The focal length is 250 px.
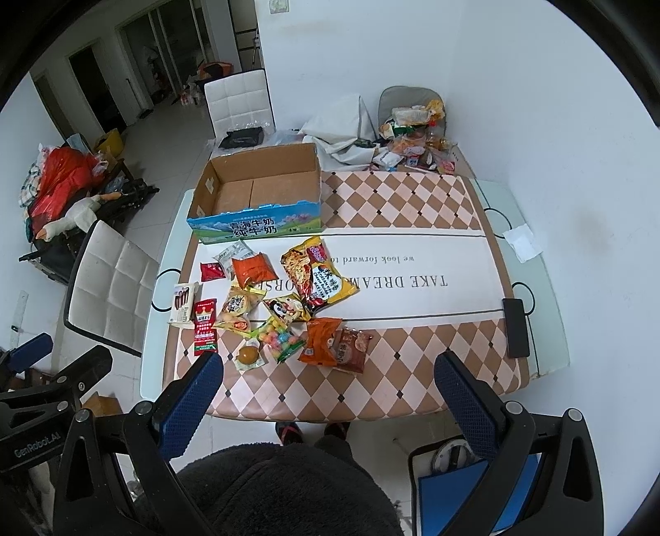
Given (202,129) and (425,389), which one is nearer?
(425,389)

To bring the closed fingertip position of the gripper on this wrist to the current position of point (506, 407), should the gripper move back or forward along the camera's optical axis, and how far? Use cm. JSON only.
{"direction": "back", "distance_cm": 6.4}

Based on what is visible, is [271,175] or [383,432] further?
[383,432]

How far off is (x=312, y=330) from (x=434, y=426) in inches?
38.10

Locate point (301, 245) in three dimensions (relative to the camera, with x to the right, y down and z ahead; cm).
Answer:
(-6.1, -8.5, 59.6)

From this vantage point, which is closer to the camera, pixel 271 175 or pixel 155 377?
pixel 155 377

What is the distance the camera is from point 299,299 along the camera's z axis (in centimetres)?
55.4

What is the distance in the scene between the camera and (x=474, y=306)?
1.780ft

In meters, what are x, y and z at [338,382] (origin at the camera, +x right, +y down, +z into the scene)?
(0.023, 0.202, 0.483)

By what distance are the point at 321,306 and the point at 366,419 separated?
0.256 metres

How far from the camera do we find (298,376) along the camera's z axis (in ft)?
1.609

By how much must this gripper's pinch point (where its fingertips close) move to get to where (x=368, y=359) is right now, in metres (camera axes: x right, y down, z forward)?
(0.084, 0.123, 0.373)

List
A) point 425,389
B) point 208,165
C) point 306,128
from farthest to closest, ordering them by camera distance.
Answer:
point 306,128 > point 208,165 > point 425,389

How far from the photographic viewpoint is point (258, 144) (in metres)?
1.293

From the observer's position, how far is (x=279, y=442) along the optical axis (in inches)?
40.28

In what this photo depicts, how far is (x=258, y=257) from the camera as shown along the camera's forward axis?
22.76 inches

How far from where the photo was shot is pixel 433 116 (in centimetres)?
100.0

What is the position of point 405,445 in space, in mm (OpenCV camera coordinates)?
(371, 780, 985)

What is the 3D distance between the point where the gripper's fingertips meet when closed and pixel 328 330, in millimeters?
370

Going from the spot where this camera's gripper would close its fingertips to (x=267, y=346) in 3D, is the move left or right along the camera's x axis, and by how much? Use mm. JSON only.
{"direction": "left", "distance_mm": 125}

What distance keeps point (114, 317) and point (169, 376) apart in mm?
384

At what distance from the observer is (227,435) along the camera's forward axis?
102.6 centimetres

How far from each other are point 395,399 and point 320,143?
116.6 cm

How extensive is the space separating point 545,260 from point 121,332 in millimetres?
1407

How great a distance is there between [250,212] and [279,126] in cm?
103.1

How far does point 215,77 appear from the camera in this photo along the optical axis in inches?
96.33

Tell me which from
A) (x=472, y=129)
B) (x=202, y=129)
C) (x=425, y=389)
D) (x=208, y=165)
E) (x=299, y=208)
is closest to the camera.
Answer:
(x=425, y=389)
